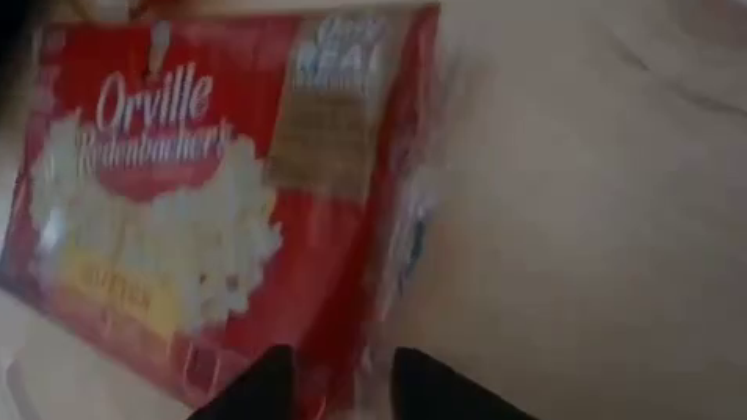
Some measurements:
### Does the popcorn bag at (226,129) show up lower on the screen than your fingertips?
no

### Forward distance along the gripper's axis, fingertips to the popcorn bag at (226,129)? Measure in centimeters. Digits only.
3.3

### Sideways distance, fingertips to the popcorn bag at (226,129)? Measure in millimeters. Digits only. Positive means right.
-30

